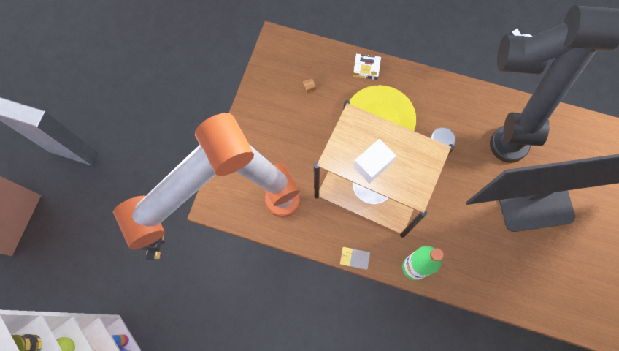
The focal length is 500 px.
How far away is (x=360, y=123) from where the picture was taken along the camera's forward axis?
132.3 cm

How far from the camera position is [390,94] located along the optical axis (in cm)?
168.5

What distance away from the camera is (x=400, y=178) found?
50.37 inches

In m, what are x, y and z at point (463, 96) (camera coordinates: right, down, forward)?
(0.521, -0.265, 1.695)

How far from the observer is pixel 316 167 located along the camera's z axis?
4.233 feet

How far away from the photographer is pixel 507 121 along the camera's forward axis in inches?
59.95

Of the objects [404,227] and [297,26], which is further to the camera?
[297,26]

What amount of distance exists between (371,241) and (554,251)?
0.560 meters

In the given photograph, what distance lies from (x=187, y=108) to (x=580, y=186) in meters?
1.912

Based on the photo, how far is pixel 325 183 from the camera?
1608 mm

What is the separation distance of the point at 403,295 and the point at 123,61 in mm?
1916

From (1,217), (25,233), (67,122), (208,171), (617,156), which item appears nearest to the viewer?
(208,171)

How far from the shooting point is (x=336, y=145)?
4.288 ft

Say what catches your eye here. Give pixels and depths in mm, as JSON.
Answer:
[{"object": "cube", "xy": [309, 85], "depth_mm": 1676}, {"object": "box", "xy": [366, 66], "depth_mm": 1700}, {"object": "card", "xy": [355, 258], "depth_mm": 1547}]

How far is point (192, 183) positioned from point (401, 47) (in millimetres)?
2011

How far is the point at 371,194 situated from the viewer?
1592 millimetres

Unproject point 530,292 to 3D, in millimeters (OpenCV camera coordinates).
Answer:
(664, 350, 1512)
